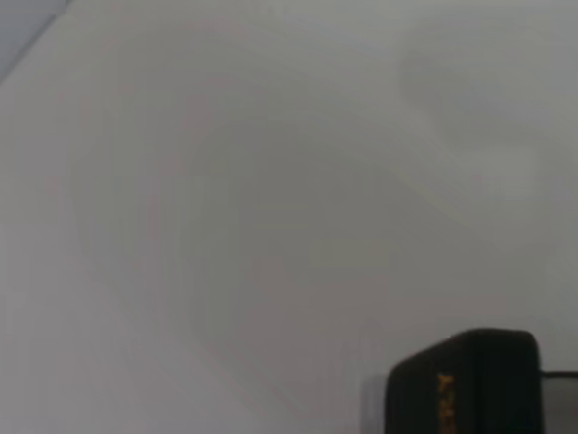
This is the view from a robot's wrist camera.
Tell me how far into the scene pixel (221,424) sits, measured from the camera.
~282 millimetres
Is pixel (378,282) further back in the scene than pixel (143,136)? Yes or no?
No
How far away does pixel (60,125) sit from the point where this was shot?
~346 millimetres
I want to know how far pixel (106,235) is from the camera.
~322 millimetres
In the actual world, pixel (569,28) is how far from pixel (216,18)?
~149 millimetres
